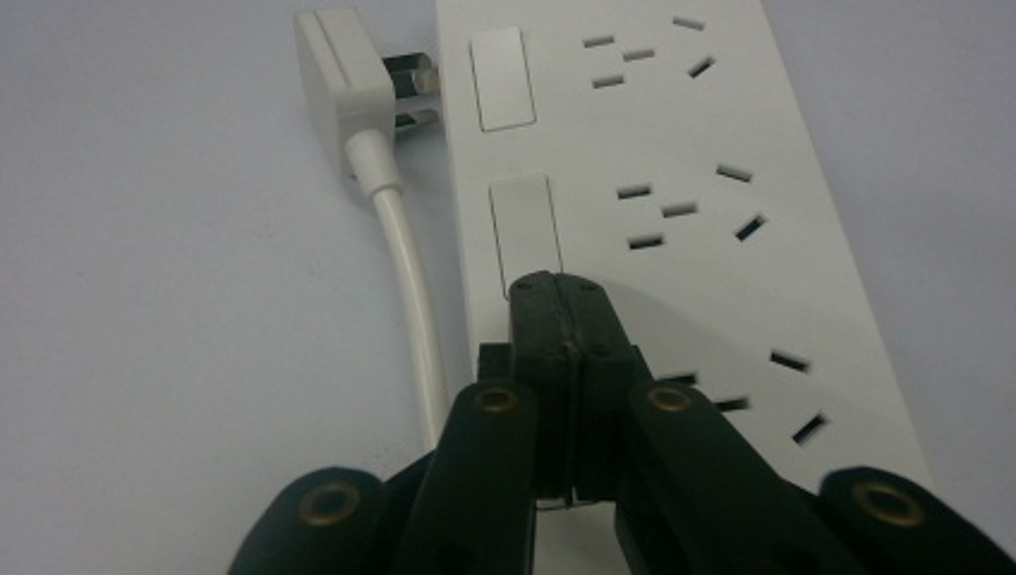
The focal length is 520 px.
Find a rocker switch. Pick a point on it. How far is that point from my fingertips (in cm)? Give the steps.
Where the fingertips would meet: at (548, 317), depth ≈ 11.2 cm
Rocker switch: at (523, 221), depth ≈ 12.2 cm
Forward = object depth − fingertip depth = 12.2 − 11.2 = 1.0 cm
Right of the fingertips ≈ -0.5 cm
Down from the fingertips ≈ -2.2 cm
Straight-line distance = √(forward² + right² + down²) = √(1.0² + (-0.5)² + (-2.2)²) = 2.5 cm
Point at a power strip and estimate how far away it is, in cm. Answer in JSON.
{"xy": [717, 240], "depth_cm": 11.5}
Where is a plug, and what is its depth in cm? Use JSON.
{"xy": [341, 77], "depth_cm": 12.8}
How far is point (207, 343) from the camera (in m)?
0.149
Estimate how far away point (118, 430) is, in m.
0.144
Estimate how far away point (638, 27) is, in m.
0.134
